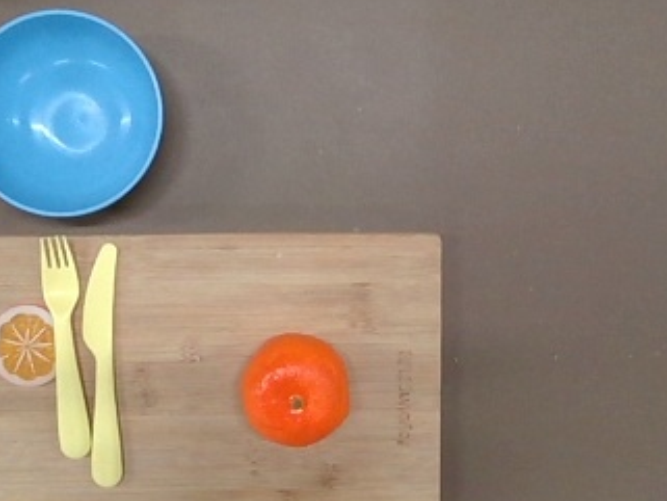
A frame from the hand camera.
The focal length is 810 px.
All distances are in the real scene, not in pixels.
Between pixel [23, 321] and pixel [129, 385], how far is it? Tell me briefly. I'd say 8.7 centimetres.
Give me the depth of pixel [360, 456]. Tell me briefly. 58.4 centimetres.
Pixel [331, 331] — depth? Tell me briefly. Looks like 57.6 centimetres.
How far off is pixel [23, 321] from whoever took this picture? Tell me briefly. Close to 55.8 centimetres.
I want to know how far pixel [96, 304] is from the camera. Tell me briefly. The depth is 56.1 centimetres.
